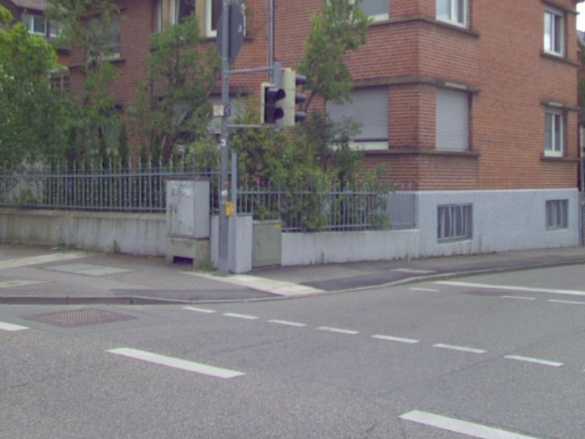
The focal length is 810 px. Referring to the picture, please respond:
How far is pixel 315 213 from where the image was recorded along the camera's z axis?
49.1 ft

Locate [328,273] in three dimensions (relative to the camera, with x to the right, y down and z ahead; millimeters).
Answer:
(616, 914, 14318)

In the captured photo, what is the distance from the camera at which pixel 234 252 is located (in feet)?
42.3

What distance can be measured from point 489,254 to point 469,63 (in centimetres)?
457

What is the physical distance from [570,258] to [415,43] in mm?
7528

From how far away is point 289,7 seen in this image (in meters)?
19.6

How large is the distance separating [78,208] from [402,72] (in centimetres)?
754

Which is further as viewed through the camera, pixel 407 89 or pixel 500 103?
pixel 500 103

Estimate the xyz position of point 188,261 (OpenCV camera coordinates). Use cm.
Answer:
(-169, 65, 1307)

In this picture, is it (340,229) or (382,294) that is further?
(340,229)

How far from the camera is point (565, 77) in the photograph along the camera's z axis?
24148 mm

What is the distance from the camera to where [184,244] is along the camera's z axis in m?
13.1

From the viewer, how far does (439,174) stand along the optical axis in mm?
18330

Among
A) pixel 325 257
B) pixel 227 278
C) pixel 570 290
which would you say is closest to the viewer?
pixel 227 278

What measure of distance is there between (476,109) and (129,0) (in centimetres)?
1064

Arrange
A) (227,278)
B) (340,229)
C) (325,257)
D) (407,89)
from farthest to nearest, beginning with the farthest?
(407,89) → (340,229) → (325,257) → (227,278)

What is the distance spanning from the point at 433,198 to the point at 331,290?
633cm

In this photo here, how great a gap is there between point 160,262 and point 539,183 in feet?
42.2

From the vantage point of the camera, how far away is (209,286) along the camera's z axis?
11954 millimetres

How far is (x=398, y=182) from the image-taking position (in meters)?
17.9

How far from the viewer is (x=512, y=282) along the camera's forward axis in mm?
14932

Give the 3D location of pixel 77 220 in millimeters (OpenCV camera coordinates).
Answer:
(-4190, 20, 15513)

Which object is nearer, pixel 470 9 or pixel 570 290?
pixel 570 290
